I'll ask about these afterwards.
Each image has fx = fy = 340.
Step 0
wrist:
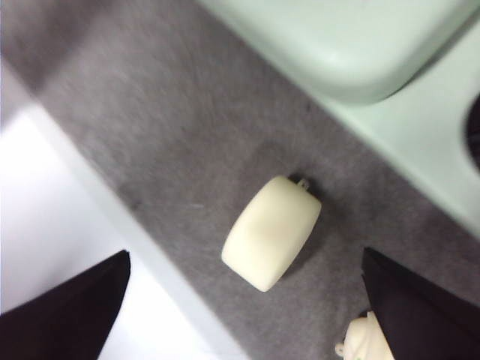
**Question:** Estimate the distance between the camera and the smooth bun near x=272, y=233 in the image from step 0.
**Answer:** 0.176 m

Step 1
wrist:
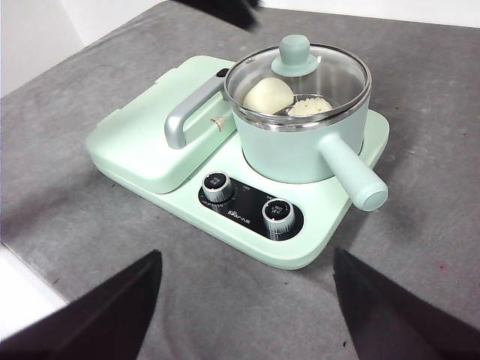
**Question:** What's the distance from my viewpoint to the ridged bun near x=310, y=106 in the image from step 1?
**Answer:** 0.386 m

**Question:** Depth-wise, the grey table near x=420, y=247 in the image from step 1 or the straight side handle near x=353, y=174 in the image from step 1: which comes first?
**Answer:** The straight side handle

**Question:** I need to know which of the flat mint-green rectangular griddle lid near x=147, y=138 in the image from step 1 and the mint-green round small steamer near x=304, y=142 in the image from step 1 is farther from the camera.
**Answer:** The flat mint-green rectangular griddle lid

